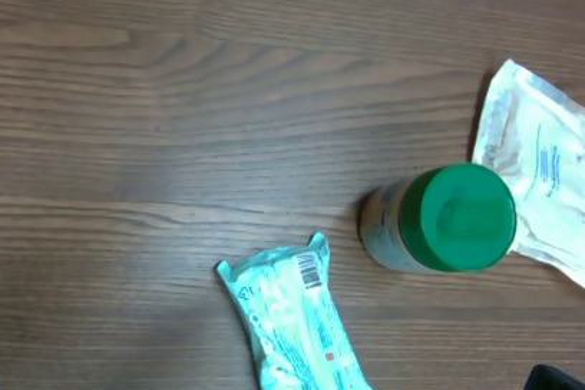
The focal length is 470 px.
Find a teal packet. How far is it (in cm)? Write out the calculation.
Position in the image: (316, 389)
Opposite edges: (253, 352), (341, 324)
Span in pixels = √((341 − 253)² + (352 − 324)²) = 92 px
True span ≈ 6.3 cm
Distance from the camera = focal length × true span / span in pixels = 470 × 6.3 / 92 = 32.2 cm
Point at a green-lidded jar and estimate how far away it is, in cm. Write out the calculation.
Position in the image: (439, 220)
Opposite edges: (360, 217), (515, 217)
Span in pixels = 515 − 360 = 155 px
True span ≈ 9.7 cm
Distance from the camera = focal length × true span / span in pixels = 470 × 9.7 / 155 = 29.4 cm
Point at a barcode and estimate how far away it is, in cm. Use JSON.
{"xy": [306, 258], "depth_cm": 32.1}
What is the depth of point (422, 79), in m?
0.372
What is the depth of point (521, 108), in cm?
36.3
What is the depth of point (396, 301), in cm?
35.4
